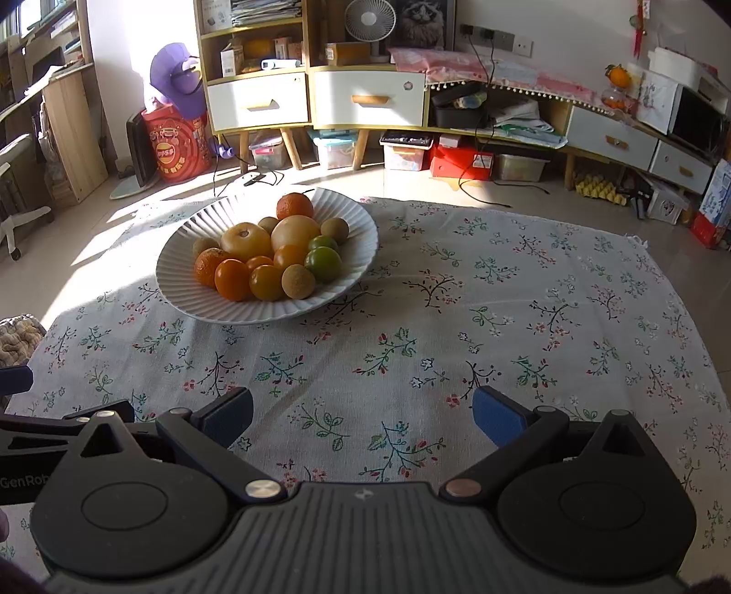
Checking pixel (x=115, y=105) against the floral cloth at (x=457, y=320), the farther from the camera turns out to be pixel (x=115, y=105).
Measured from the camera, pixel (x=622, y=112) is 33.3 inches away.
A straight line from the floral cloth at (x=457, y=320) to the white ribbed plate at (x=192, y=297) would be 8.6 inches long.
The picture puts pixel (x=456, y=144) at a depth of 41.5 inches.
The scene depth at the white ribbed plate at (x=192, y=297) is 9.8 inches.
